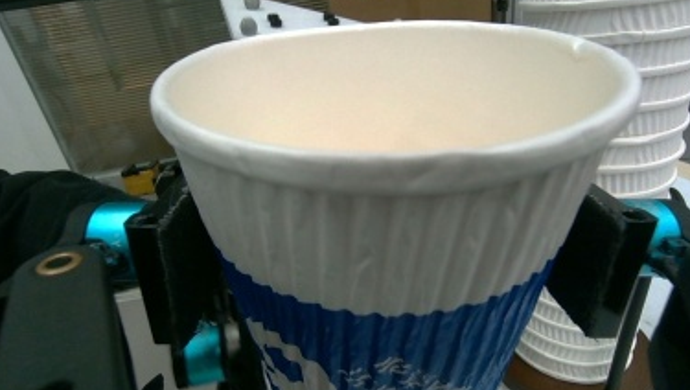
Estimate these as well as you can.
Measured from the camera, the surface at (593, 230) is 7.8cm away.
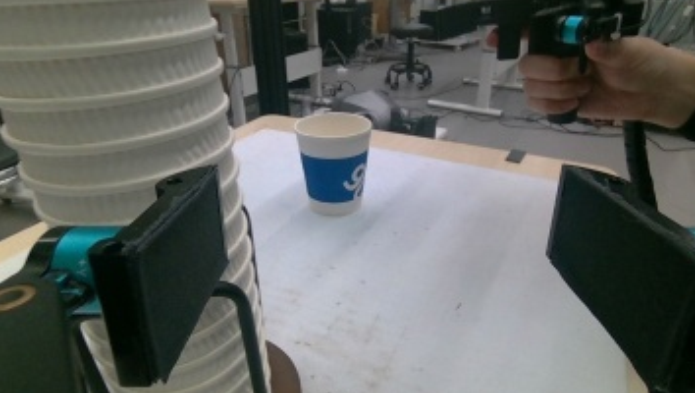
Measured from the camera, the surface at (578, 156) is 211.5cm away.
